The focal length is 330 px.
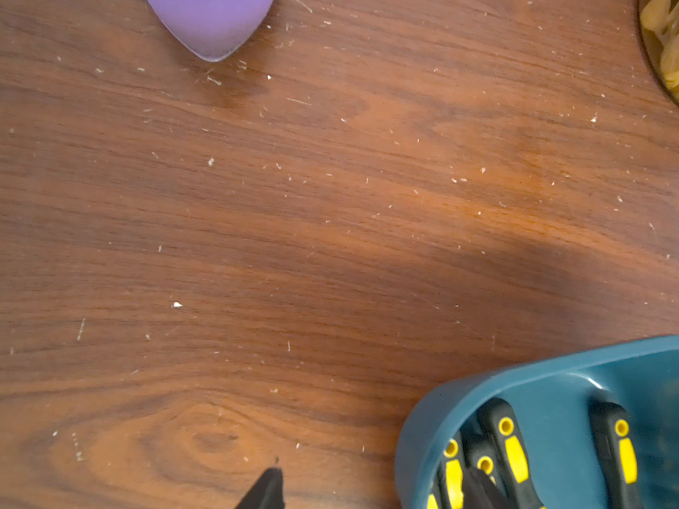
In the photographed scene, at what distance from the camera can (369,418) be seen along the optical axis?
0.532 feet

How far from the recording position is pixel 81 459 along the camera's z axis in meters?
0.148

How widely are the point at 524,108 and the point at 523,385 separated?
0.536 feet

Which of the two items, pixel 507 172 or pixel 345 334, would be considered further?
pixel 507 172

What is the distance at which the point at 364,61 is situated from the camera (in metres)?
0.206

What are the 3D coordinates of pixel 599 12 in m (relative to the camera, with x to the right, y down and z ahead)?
(0.186, -0.160, 0.235)

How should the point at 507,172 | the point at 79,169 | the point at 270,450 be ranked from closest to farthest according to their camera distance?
the point at 270,450 → the point at 79,169 → the point at 507,172

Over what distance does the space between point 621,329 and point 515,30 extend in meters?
0.196

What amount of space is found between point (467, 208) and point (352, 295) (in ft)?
0.280

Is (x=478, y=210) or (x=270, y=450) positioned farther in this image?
(x=478, y=210)

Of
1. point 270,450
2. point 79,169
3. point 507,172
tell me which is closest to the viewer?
point 270,450

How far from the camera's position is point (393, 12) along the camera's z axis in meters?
0.215

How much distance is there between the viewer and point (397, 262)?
182 millimetres

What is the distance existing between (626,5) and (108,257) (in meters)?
0.368

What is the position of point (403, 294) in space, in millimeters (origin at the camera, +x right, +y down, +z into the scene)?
(36, 22, 178)

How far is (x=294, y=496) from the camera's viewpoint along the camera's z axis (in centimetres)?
15.1

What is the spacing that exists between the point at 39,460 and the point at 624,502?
29.1 cm

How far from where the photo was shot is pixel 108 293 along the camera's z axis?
164mm

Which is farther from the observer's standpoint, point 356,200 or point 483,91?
point 483,91

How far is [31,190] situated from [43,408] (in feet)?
0.308

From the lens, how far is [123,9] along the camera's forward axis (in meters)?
0.195

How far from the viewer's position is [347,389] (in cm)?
16.4

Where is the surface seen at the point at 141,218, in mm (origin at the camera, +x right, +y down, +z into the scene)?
(-96, -15, 173)
